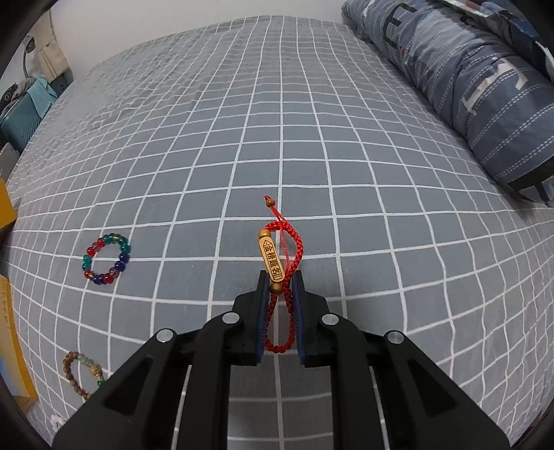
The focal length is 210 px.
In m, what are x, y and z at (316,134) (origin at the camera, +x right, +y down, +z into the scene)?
(0.043, -0.116, 0.252)

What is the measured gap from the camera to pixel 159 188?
0.674 ft

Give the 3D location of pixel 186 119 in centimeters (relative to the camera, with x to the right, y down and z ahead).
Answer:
(-15.0, -16.6, 28.1)

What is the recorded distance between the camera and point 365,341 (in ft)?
0.210

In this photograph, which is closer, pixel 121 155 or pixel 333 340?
pixel 333 340

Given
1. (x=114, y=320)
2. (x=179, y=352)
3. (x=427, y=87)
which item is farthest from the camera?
(x=427, y=87)

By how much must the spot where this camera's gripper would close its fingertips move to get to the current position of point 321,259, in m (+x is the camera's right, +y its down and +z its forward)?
(0.030, -0.010, 0.037)

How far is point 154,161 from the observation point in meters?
0.230

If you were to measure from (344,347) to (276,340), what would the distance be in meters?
0.087

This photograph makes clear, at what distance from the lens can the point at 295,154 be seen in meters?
0.230

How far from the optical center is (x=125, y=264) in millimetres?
157

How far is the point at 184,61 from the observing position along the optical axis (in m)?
0.429

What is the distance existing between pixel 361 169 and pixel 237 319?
7.95 inches

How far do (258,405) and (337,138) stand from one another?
0.286 m

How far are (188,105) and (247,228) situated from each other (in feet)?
0.924

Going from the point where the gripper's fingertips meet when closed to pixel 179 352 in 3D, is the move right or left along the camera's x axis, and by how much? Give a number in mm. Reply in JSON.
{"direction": "left", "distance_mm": 38}

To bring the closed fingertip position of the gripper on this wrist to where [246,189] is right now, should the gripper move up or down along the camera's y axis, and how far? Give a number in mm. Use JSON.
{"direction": "up", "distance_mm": 72}

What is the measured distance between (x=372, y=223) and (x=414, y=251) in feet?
0.159

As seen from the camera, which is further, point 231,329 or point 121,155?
point 121,155

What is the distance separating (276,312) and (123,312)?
0.441 ft

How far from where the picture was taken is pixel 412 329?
0.132 m

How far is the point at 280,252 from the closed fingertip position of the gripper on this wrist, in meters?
0.044

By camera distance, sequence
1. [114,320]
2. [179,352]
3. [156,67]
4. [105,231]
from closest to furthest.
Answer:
[179,352] < [114,320] < [105,231] < [156,67]

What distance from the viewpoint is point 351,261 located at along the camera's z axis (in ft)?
0.537

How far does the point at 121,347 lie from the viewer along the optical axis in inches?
4.70

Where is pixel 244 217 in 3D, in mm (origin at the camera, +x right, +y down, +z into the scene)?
(-33, -7, 186)

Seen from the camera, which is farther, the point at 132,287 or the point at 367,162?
the point at 367,162
